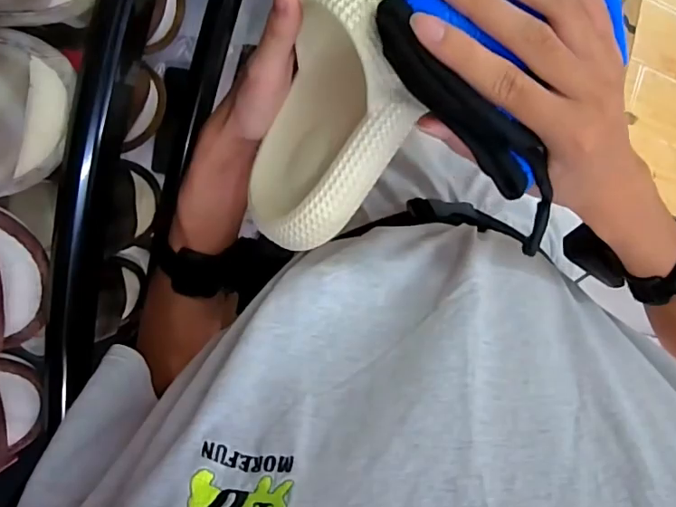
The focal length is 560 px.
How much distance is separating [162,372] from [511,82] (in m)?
0.33

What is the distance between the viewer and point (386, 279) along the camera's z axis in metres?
0.34

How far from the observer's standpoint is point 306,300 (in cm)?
31.8

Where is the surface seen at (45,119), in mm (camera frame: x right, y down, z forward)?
(-175, -73, 291)

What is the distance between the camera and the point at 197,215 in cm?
37.8

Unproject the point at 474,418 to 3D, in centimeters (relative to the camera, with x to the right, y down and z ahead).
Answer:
(6.4, 8.1, 25.3)

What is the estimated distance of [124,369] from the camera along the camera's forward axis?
1.147 feet

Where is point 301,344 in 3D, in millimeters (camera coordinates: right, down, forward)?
(-20, 50, 302)

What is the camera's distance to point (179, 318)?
1.331 feet

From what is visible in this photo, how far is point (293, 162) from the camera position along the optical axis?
33.4 centimetres

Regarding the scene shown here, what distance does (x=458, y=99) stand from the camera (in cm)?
23.6

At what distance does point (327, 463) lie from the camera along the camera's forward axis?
23.7 centimetres

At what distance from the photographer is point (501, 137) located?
0.24 m
